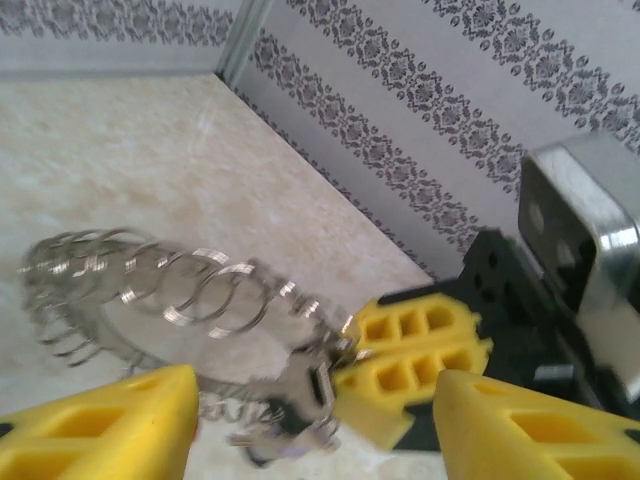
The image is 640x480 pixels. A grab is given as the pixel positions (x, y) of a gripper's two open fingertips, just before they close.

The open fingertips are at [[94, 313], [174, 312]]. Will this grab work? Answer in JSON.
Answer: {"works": false, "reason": "misses"}

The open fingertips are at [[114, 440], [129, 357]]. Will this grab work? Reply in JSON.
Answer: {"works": false, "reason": "blocked"}

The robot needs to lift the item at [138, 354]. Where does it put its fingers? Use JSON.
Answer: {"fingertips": [[90, 383], [177, 352]]}

